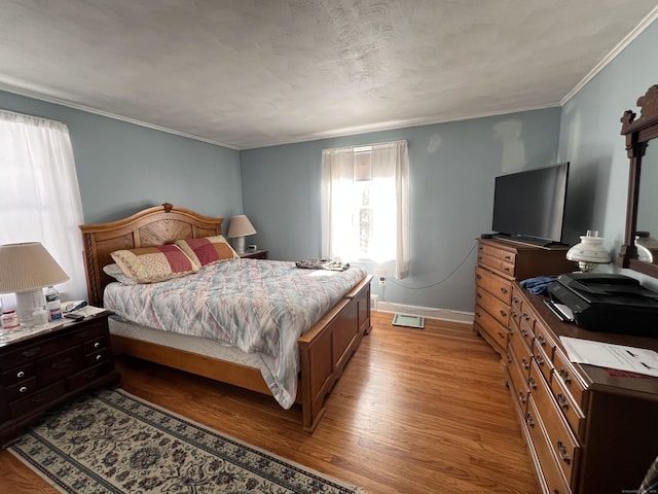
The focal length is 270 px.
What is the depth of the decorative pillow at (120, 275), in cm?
260.2
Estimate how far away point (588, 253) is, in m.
1.686
